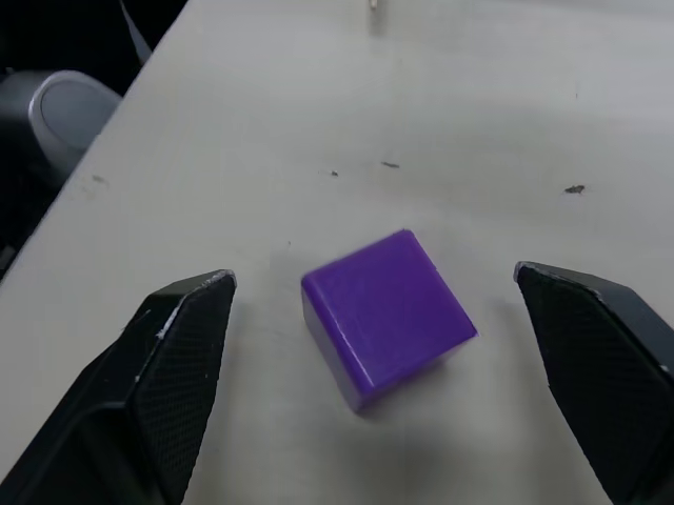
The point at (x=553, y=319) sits 8.7 cm from the camera.
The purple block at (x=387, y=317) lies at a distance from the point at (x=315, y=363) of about 2.9 cm.
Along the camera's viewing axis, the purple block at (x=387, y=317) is 8.5 cm out.
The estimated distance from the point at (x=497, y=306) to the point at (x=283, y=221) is 6.5 cm.
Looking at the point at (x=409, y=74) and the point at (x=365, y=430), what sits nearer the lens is the point at (x=365, y=430).
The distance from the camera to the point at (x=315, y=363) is 10.4 cm.
